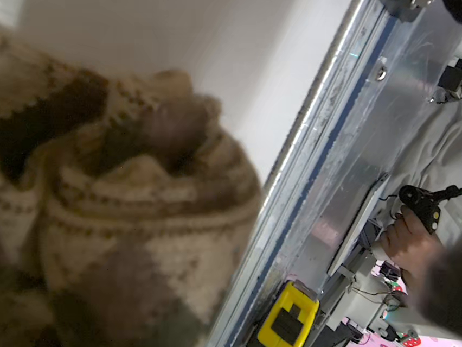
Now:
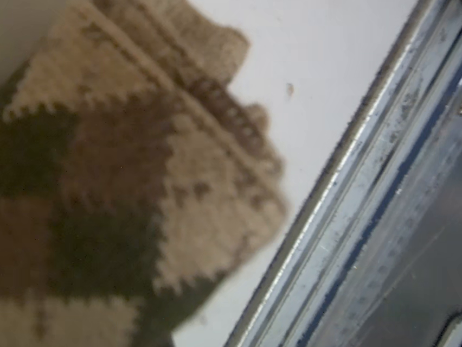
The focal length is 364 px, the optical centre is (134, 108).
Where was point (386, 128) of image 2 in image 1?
[319, 119]
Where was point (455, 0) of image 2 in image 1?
[374, 0]
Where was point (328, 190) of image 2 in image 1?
[275, 187]
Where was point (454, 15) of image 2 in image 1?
[373, 10]
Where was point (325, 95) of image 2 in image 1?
[268, 133]
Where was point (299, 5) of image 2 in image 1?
[242, 96]
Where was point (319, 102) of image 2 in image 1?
[263, 141]
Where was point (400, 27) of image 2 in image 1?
[329, 46]
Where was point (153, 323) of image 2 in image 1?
on the gripper
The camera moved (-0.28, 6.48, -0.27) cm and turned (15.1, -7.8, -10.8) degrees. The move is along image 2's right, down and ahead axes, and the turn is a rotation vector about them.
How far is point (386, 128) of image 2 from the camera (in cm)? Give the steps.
Match in image 1: (319, 119)
Lens distortion: small
Corrected for the turn = (319, 119) rotated by (-15.1, 7.8, 10.8) degrees = (384, 269)
Parallax in y = 269 - 128 = 141 px
Pixels from centre = 269 - 108 = 161 px
Depth = (focal length * move down - pixels from centre * move ahead) / parallax = (364 * 6.48 - 161 * (-0.27)) / 141 = (2358.72 - (-43.47)) / 141 = 2402.19 / 141 = 17.0 cm
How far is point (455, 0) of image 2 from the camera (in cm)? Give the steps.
Match in image 1: (374, 0)
Lens distortion: small, but non-square pixels can throw off triangulation
Depth by eye ≈ 16.0 cm
